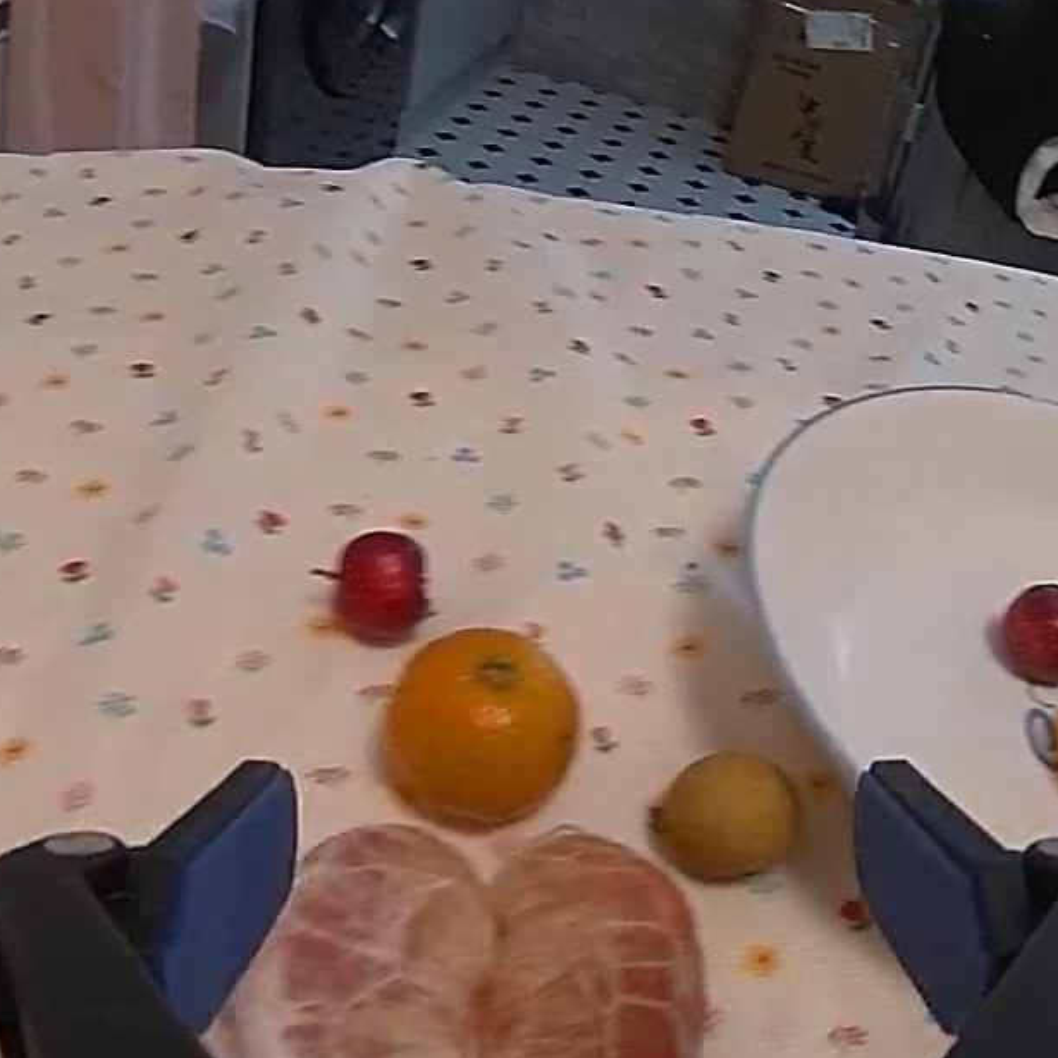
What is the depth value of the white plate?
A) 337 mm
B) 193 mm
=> A
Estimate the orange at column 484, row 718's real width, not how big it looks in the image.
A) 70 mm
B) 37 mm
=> B
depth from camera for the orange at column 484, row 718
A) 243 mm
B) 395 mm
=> A
